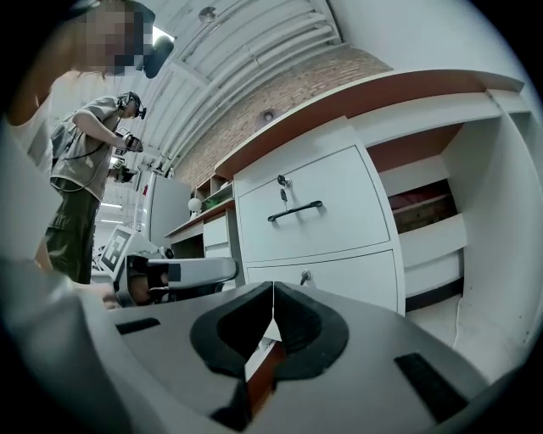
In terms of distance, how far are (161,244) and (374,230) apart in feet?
5.160

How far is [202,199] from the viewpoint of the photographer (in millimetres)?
1346

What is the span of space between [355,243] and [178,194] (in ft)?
5.997

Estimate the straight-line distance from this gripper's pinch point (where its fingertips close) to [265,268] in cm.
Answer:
17.7

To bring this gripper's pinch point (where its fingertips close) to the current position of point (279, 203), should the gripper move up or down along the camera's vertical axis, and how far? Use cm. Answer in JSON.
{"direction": "up", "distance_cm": 8.1}

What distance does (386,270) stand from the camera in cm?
15.0

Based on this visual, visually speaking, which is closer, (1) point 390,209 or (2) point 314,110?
(1) point 390,209

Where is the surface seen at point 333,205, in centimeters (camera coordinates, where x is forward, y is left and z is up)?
(20.8, -10.6, 2.0)

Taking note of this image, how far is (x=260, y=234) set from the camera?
0.943 ft

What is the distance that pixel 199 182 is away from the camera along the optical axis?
1604mm

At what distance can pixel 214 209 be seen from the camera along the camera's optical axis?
22.26 inches

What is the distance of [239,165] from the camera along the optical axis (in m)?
0.333

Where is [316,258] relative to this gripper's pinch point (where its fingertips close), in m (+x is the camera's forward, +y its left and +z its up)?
(0.109, -0.084, -0.020)

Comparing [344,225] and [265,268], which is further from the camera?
[265,268]

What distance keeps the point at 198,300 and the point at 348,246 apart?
0.210 m

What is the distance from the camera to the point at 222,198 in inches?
45.75

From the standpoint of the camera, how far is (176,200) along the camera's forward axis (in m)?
1.358

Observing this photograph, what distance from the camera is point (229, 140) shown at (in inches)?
53.59

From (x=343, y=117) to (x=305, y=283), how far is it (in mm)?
340

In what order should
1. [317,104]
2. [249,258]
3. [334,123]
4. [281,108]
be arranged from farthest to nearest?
[281,108] > [249,258] > [334,123] > [317,104]

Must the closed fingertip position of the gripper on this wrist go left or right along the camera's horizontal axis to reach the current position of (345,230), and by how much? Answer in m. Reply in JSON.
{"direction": "right", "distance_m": 0.127}

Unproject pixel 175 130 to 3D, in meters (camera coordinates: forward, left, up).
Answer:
(1.658, 1.695, 1.500)

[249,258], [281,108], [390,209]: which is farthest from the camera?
[281,108]

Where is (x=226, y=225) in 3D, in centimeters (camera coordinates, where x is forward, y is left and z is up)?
(55.0, 20.7, -3.6)

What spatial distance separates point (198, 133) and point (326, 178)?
2521mm

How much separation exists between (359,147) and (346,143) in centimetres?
2.5
